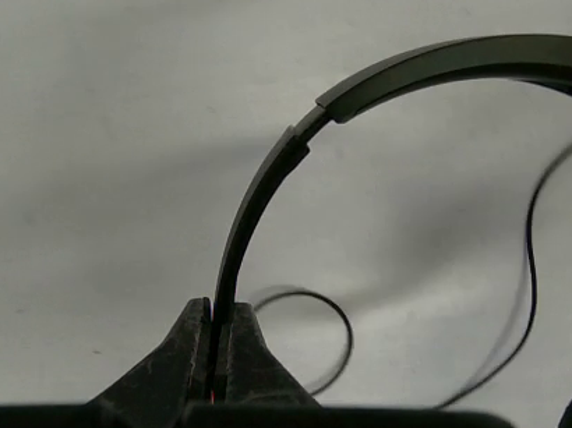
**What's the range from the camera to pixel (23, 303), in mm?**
287 millimetres

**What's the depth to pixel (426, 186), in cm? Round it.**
29 centimetres

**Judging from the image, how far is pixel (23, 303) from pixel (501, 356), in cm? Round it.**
27 centimetres

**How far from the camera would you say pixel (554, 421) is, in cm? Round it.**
31 centimetres

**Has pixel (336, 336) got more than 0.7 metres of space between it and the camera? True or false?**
False

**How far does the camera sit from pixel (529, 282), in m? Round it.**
0.30 metres

